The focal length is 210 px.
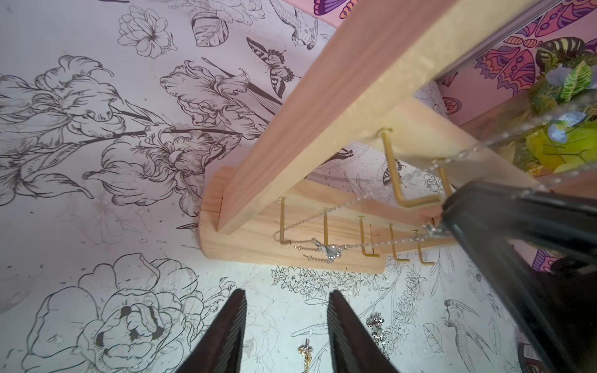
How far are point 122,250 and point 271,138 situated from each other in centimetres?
15.3

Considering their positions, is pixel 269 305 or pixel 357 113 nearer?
pixel 357 113

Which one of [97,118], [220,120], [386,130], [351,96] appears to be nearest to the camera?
[351,96]

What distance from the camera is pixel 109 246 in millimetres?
165

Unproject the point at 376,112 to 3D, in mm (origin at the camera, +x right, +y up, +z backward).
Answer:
(27, 20, -64)

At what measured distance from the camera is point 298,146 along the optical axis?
0.087 metres

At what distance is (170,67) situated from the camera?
23.4cm

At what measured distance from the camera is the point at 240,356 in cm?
8.6

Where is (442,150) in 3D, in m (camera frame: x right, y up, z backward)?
(0.071, 0.014, -0.097)

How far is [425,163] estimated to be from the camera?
10.5 cm

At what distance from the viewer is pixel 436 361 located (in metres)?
0.296

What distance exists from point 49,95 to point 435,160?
28.7cm

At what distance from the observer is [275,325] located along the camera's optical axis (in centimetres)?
20.7

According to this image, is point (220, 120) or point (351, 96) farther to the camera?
point (220, 120)

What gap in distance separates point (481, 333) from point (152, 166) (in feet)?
1.843

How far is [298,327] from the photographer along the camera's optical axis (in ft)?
0.713

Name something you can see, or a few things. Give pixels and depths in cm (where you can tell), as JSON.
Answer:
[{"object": "necklace", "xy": [335, 253]}, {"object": "cross", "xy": [305, 347], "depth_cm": 21.4}]

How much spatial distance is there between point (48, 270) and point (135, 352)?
82 millimetres
